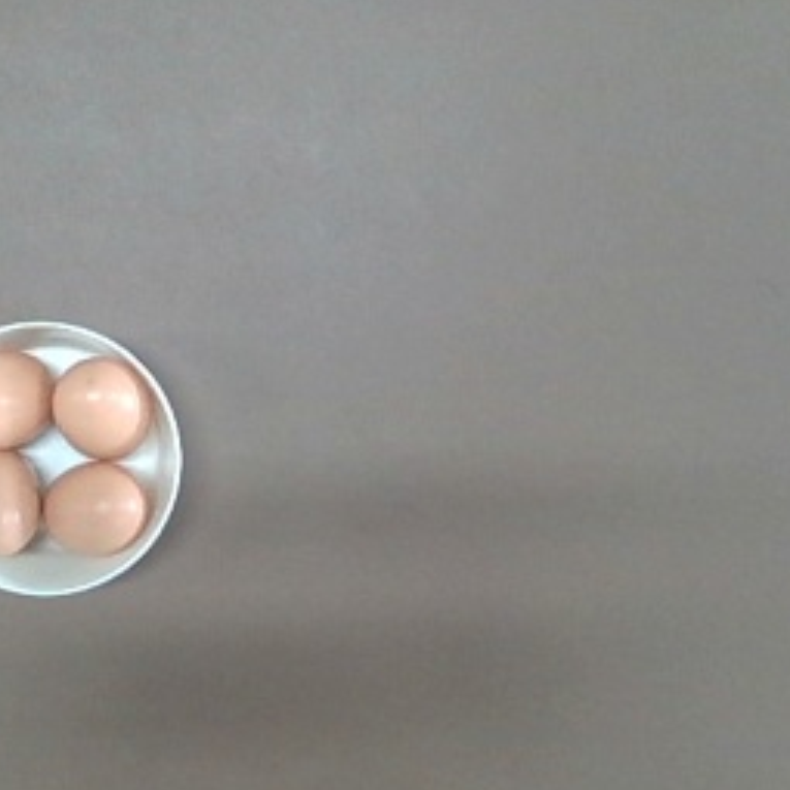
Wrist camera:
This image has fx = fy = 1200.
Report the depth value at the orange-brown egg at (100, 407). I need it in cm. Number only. 50.9
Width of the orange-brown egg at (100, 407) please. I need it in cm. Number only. 4.0
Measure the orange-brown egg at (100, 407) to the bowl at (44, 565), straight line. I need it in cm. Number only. 7.9
